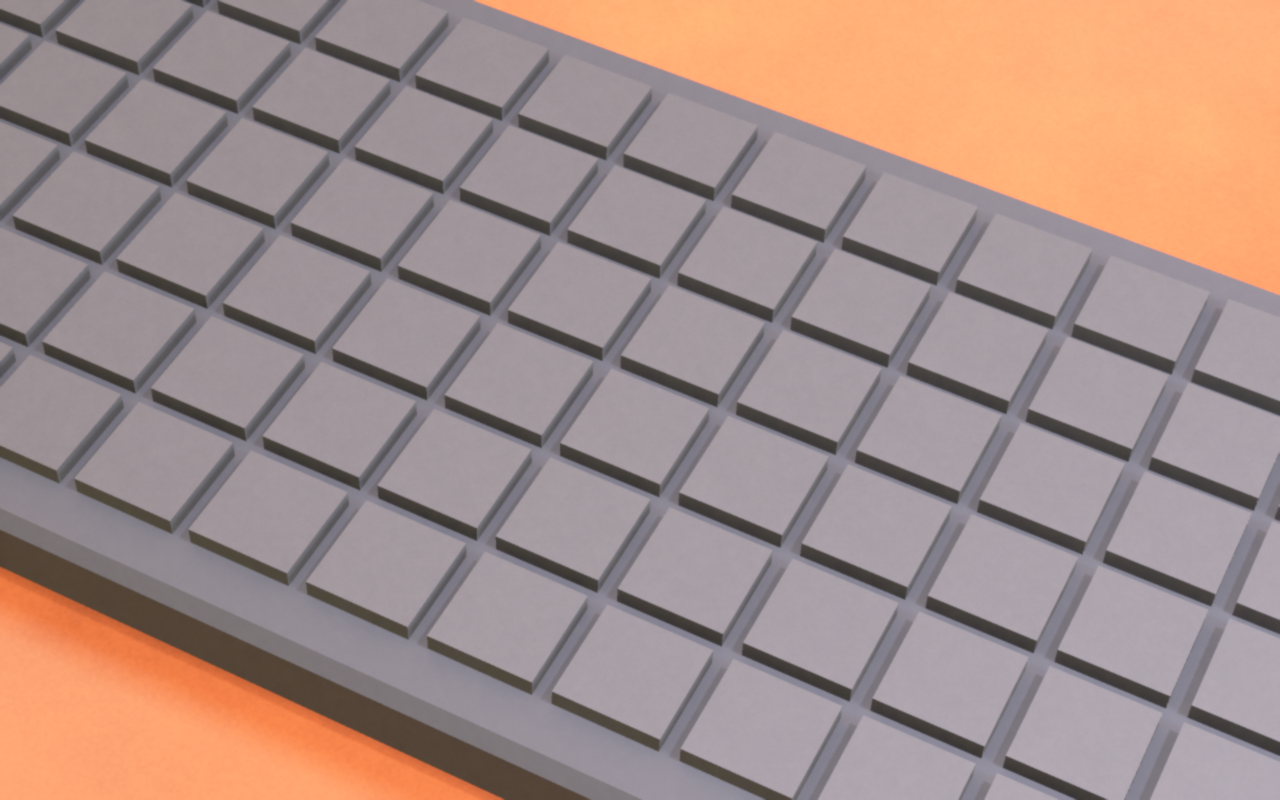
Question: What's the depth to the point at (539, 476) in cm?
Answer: 36.0 cm, roughly.

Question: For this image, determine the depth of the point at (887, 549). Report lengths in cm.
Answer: Maybe 35.4 cm.

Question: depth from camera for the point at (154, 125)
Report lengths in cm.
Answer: About 40.4 cm from the camera.

